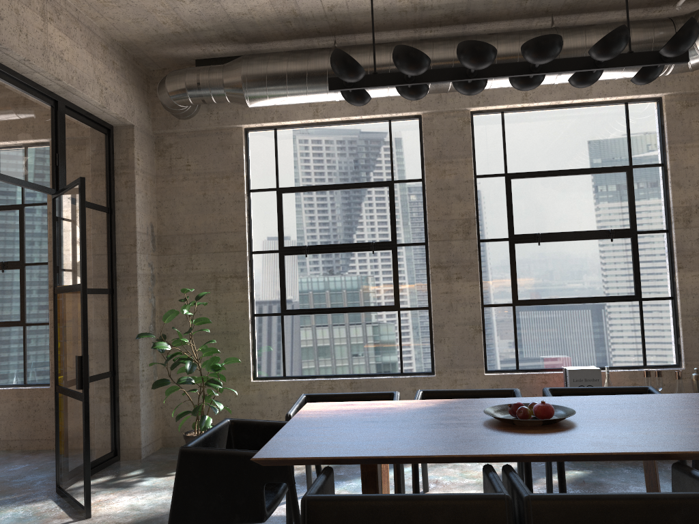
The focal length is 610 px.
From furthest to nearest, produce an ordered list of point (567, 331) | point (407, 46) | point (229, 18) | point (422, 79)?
point (567, 331), point (229, 18), point (422, 79), point (407, 46)

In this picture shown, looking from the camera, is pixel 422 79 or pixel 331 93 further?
pixel 331 93

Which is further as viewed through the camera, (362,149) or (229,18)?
(362,149)

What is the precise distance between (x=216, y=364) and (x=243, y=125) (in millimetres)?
2363

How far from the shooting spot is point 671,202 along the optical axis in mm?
5597

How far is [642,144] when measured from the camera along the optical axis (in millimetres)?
5707

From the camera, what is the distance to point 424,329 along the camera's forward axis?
5837mm

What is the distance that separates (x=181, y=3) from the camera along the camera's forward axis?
15.8ft

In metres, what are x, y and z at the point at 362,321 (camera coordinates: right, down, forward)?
(0.13, 0.58, 5.90)

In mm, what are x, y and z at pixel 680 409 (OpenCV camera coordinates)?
(1691, 752, 3096)

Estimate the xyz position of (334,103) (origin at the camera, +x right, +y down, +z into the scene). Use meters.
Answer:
(-0.14, -1.55, 5.92)

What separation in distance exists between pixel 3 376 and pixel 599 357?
19.6 feet

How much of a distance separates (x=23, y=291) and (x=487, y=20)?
5.31m

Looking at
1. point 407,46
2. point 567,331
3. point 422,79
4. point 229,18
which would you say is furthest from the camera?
point 567,331

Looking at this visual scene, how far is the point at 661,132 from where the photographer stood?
567 cm

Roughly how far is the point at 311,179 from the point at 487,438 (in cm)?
386

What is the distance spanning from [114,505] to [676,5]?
6046mm

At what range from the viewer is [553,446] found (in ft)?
8.10

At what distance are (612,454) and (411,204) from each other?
383 centimetres

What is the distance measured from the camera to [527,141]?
5824 mm

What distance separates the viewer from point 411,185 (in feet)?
19.4

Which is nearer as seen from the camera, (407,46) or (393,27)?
(407,46)

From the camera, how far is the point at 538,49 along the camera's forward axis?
2.84 m
